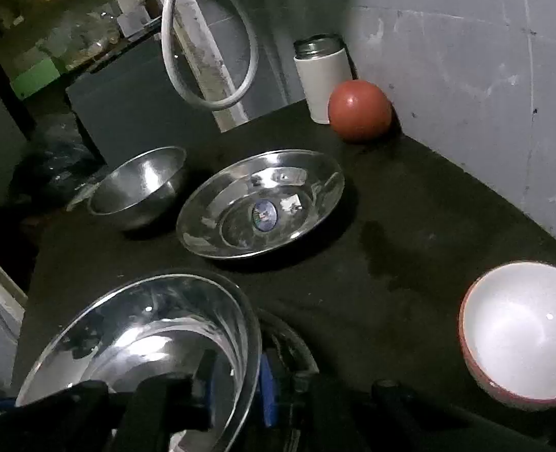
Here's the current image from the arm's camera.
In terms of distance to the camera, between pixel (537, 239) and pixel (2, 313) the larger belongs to pixel (2, 313).
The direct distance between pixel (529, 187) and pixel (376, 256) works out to 5.5 inches.
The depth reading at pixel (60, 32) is 58.5 inches.
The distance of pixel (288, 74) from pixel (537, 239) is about 22.4 inches.
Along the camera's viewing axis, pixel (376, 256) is 10.9 inches out.
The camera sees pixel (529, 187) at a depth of 9.8 inches.
